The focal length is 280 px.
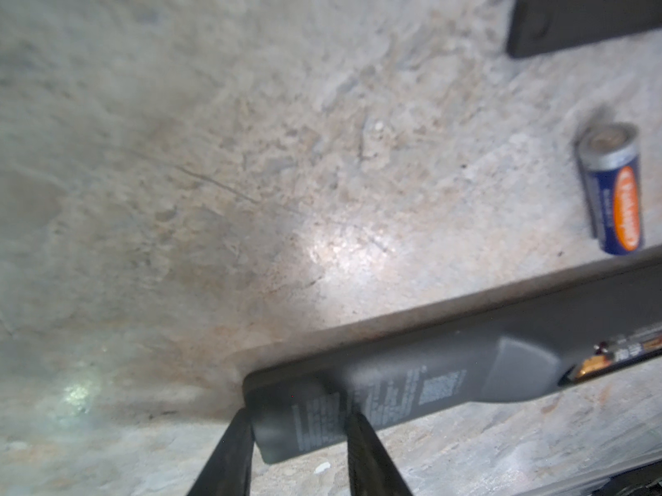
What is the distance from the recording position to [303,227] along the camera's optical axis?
6.6 cm

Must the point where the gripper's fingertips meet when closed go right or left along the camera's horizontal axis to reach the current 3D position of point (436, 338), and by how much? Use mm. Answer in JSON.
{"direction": "right", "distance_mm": 45}

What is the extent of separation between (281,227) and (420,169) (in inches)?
1.40

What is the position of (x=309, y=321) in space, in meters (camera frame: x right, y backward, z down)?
(-0.007, -0.081, 0.021)

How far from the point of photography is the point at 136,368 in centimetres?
6.8

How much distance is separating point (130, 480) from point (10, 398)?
0.053 m

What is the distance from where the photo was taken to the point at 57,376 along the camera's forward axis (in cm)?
6.1

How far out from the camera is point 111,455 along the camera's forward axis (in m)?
0.079

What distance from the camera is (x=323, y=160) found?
2.38 inches

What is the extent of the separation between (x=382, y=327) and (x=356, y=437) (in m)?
0.031

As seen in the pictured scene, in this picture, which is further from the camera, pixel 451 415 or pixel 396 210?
pixel 451 415

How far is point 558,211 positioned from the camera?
0.093 metres

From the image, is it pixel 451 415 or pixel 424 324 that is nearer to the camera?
pixel 424 324

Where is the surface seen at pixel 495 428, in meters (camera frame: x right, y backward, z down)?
(0.091, -0.165, 0.095)

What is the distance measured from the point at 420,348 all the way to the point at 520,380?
4.6cm

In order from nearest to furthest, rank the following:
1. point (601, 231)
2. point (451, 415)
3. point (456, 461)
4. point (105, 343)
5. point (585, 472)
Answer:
point (105, 343) → point (601, 231) → point (451, 415) → point (456, 461) → point (585, 472)

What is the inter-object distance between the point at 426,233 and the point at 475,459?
0.578 feet

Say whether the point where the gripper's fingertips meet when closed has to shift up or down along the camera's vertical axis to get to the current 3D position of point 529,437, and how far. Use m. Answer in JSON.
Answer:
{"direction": "down", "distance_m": 0.058}

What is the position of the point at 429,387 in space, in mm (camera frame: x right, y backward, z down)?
(32, -96, 44)

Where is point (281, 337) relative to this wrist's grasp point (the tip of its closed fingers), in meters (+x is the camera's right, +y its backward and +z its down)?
(-0.002, 0.010, -0.031)

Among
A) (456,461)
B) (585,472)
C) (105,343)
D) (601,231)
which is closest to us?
(105,343)

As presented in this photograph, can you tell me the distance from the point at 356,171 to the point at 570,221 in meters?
0.075

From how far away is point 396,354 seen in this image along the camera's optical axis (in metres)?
0.087

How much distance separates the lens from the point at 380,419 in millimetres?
98

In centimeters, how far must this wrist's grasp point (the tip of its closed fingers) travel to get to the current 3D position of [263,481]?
5.2

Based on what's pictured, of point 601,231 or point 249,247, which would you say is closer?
point 249,247

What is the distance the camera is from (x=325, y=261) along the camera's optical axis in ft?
0.238
